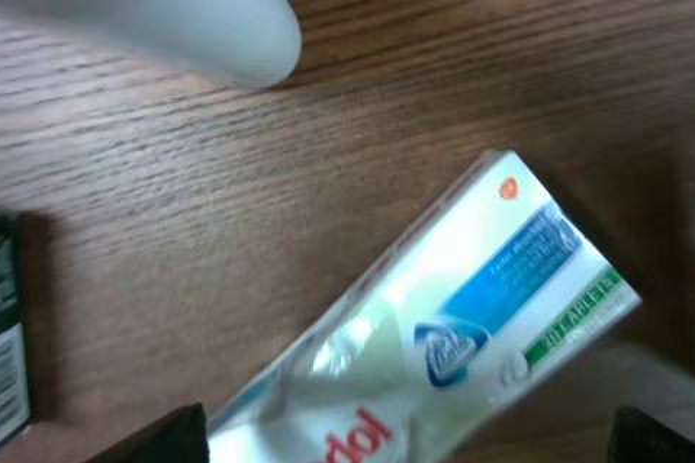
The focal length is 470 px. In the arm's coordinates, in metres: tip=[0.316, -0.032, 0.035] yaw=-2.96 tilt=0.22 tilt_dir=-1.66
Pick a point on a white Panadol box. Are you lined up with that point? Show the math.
White Panadol box: pixel (483, 299)
Going straight down, the gripper lands at: (406, 384)
Offset right in the picture ≈ 0.018 m
Offset up in the picture ≈ 0.020 m
Picture right, in the arm's axes = (cos(yaw), sin(yaw)) = (cos(-2.96), sin(-2.96)) = (-0.984, -0.181)
Picture up, in the arm's axes = (-sin(yaw), cos(yaw)) = (0.181, -0.984)
Move = offset right × picture right + offset up × picture up = 0.018 × (-0.984, -0.181) + 0.020 × (0.181, -0.984) = (-0.014, -0.023) m
Goal = tip + move = (0.316, -0.032) + (-0.014, -0.023) = (0.302, -0.055) m
Distance to move = √((-0.014)² + (-0.023)²) = 0.027 m
Lined up (within 0.02 m)? 0.027 ≥ 0.02, so no
